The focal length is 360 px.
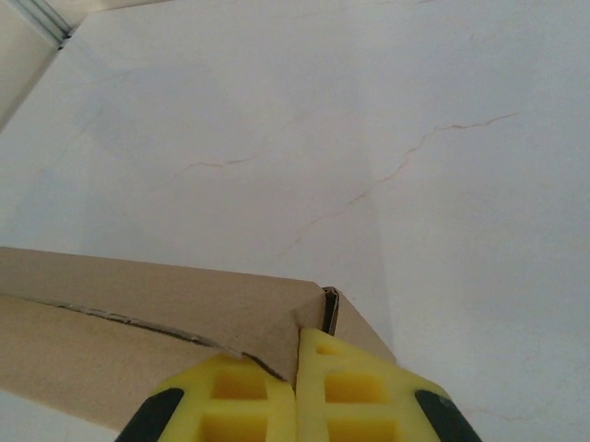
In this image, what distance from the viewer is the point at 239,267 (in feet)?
1.012

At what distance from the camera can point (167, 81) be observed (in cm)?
47.1

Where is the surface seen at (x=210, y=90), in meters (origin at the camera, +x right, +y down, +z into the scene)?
(-0.099, -0.156, 0.431)

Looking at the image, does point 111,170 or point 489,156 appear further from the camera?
point 111,170

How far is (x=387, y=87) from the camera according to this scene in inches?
13.46

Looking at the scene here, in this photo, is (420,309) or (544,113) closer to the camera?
(420,309)

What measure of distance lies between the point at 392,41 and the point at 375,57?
0.024 m

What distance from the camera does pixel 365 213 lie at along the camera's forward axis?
292mm

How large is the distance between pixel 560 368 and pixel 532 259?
67mm

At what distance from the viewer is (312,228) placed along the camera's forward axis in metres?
0.301

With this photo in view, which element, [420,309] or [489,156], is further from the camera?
[489,156]

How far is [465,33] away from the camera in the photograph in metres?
0.339

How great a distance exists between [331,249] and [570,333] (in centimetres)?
16.0

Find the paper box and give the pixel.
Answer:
(157,308)

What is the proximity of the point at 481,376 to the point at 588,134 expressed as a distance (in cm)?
19.0

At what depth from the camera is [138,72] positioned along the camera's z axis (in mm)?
506

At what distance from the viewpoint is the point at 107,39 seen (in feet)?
1.921

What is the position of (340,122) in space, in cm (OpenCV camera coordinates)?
(4.5, -9.3, 34.2)
